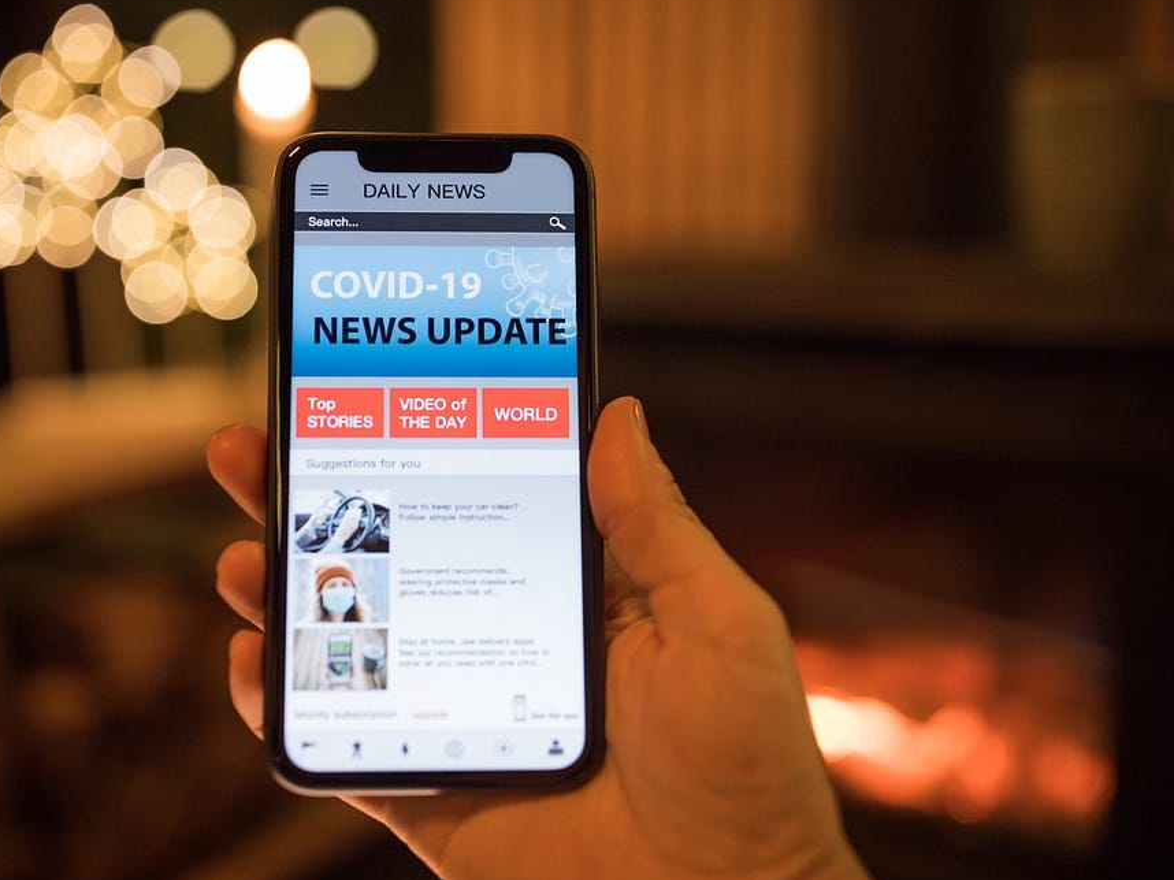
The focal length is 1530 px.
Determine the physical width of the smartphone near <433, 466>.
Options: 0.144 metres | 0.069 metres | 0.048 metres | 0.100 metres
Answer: 0.069 metres
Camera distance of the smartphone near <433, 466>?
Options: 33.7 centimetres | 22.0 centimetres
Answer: 33.7 centimetres
